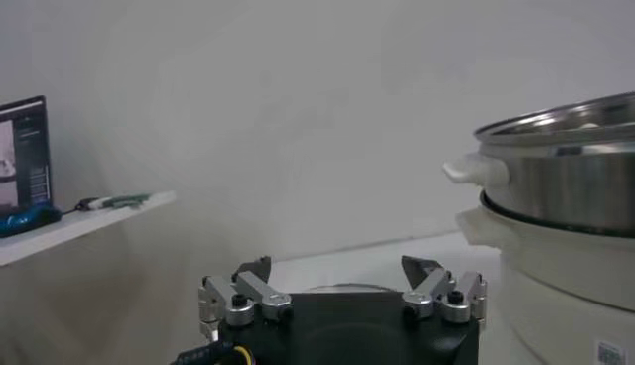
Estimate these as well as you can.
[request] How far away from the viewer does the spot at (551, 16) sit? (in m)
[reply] Its depth is about 0.575 meters.
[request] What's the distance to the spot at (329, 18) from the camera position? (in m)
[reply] Roughly 0.635 meters from the viewpoint.
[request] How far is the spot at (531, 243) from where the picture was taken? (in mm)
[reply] I'd say 262 millimeters.
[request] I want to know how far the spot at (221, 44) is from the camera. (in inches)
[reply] 26.6 inches from the camera.
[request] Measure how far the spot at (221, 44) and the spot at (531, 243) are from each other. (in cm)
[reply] Straight line: 65.5 centimeters.
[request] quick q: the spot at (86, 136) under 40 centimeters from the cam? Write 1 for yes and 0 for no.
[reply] 0
